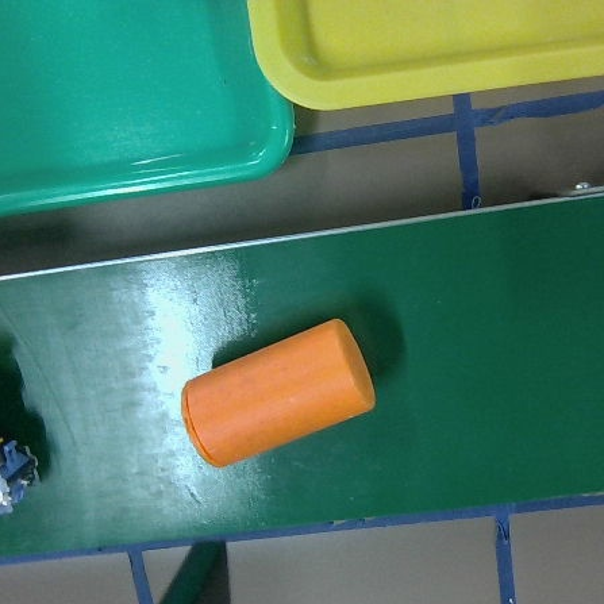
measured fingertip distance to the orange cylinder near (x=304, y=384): 137mm.
